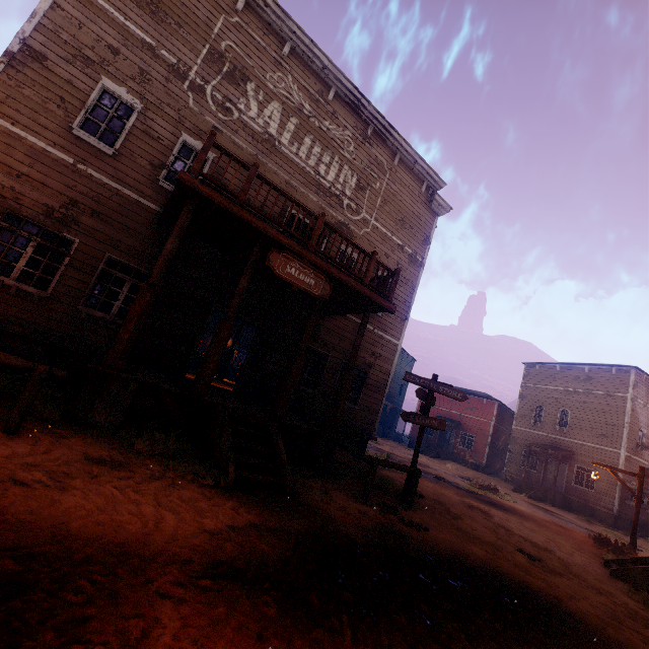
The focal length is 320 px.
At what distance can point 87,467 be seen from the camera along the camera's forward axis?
4.00 metres

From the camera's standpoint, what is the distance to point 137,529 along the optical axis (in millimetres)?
3115

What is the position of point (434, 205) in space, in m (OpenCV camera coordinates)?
(5.10, -5.53, 15.05)

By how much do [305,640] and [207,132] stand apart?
11130 mm

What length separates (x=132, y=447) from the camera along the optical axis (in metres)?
5.25

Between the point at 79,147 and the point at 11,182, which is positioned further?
the point at 79,147

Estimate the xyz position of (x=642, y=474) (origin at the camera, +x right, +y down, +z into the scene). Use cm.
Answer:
(1245, 586, 1271)

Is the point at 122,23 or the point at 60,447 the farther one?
the point at 122,23

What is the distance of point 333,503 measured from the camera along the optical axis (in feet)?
19.8

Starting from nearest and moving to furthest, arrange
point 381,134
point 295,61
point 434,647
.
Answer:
point 434,647 → point 295,61 → point 381,134

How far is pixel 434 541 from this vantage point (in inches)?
235

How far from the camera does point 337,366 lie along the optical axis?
12109mm

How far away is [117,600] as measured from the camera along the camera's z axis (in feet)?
7.27

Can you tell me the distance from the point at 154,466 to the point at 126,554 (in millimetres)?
2215

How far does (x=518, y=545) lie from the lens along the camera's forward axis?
7.94 metres

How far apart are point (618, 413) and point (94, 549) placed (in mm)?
31209

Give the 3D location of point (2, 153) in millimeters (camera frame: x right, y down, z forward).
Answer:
(-7015, -3723, 7070)

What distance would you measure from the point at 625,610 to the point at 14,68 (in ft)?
53.3

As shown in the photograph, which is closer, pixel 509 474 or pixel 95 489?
pixel 95 489

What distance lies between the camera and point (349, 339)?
12.4 m

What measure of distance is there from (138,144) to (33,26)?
2874 millimetres

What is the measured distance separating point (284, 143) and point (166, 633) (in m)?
11.9

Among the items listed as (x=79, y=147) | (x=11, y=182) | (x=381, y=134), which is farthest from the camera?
(x=381, y=134)
